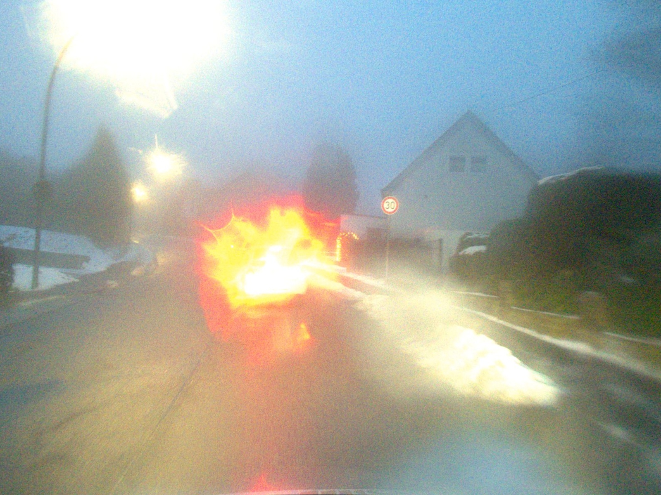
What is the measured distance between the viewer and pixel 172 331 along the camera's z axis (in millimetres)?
11239

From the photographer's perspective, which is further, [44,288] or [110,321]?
[44,288]

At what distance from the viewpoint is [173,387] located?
7.08 m

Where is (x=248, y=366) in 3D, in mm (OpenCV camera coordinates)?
(-1014, 1410, 8284)

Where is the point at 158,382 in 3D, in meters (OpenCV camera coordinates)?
(-1.89, 1.42, 7.32)

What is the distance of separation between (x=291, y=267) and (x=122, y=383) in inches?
354

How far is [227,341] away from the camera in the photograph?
10411 millimetres

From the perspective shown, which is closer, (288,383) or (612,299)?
(288,383)

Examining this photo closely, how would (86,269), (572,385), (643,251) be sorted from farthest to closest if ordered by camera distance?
(86,269) → (643,251) → (572,385)

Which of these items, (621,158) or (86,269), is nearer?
(621,158)

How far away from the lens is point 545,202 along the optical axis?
36.2ft

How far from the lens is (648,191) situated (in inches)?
375

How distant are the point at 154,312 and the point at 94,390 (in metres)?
7.46

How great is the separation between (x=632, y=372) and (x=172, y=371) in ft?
17.9

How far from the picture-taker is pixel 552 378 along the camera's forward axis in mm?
6830

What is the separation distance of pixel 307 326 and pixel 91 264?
1945cm

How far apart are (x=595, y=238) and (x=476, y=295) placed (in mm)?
4841

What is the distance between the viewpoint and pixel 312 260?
16.0 m

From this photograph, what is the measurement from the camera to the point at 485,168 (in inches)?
1542

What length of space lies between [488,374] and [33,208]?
33.4 m

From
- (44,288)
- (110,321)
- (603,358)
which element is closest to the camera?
(603,358)

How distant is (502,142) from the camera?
3887 centimetres

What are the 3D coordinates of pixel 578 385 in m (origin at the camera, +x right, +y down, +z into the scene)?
(2.52, 1.33, 6.83)
